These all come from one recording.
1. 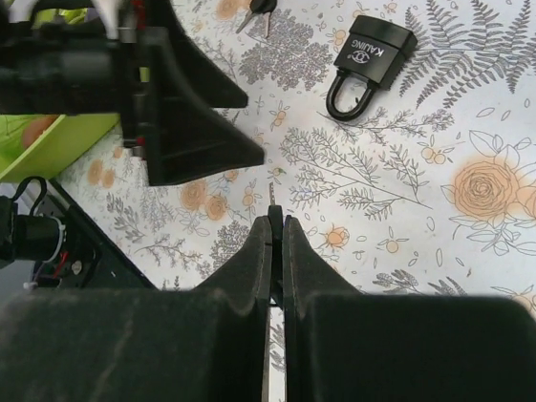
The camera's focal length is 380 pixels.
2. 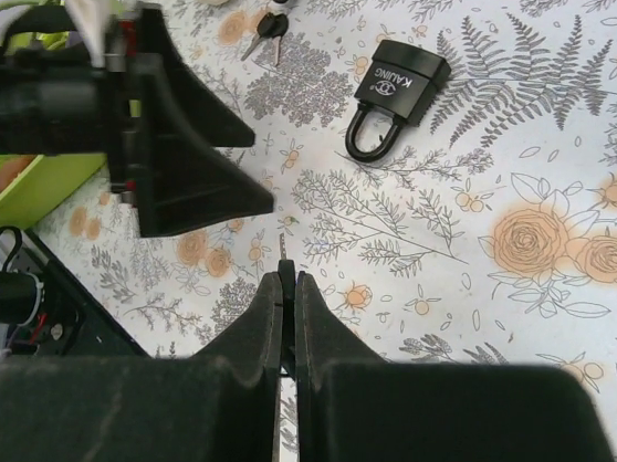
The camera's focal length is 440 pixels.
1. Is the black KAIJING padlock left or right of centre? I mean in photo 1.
Right.
